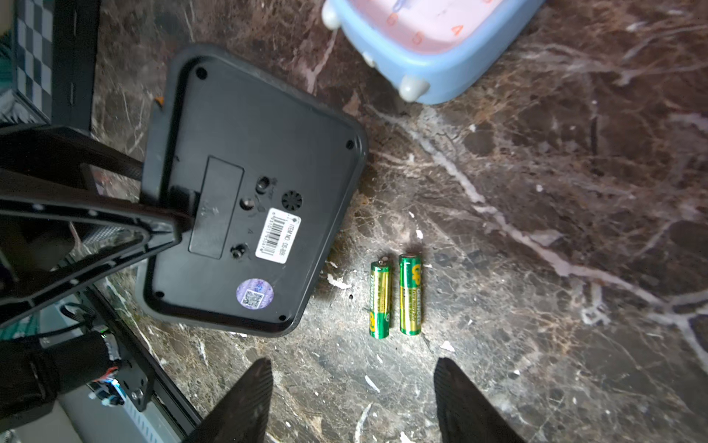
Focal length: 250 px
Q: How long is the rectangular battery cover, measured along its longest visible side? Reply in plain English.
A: Based on the photo, the length of the rectangular battery cover is estimated at 5.4 centimetres.
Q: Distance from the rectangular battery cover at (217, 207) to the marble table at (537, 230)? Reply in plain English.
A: The marble table and the rectangular battery cover are 17.7 centimetres apart.
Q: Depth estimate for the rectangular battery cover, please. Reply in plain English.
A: The distance from the camera to the rectangular battery cover comes out to 14.1 centimetres.
